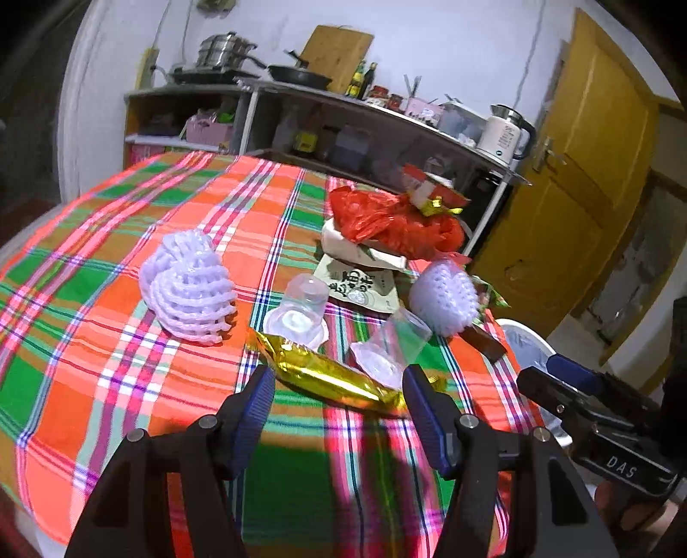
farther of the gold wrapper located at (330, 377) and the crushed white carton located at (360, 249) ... the crushed white carton
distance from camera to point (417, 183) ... 176 millimeters
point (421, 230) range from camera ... 198 millimeters
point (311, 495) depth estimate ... 103 millimeters
